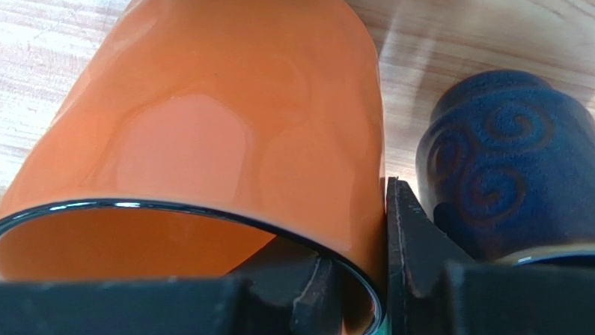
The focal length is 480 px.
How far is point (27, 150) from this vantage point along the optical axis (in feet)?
0.716

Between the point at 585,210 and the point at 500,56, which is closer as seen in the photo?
the point at 585,210

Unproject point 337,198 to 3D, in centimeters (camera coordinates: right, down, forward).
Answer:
(0.8, 0.6, 9.9)

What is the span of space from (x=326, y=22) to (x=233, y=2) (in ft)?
0.082

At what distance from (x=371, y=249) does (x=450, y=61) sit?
90mm

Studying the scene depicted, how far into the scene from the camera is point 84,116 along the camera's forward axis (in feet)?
0.341

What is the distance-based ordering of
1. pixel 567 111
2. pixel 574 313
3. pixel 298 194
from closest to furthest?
pixel 574 313 → pixel 298 194 → pixel 567 111

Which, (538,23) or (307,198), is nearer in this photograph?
(307,198)

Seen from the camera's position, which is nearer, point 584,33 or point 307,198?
point 307,198

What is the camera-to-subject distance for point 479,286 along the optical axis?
33 millimetres

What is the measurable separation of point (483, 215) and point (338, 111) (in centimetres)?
4.9

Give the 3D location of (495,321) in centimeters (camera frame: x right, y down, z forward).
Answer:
(1.3, 1.0, 3.2)

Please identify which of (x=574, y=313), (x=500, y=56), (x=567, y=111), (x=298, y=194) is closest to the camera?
(x=574, y=313)

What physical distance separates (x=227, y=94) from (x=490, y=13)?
0.318 ft

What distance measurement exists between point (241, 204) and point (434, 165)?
83 mm

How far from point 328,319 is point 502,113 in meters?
0.089

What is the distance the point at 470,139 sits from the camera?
142 millimetres

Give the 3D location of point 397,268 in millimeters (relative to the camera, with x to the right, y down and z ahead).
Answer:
(16, 16, 78)

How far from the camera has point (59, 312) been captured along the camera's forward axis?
0.036 m

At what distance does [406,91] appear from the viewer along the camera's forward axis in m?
0.176

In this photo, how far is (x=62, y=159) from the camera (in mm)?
99

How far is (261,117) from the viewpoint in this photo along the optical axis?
0.330 feet

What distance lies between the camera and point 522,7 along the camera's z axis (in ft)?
0.476
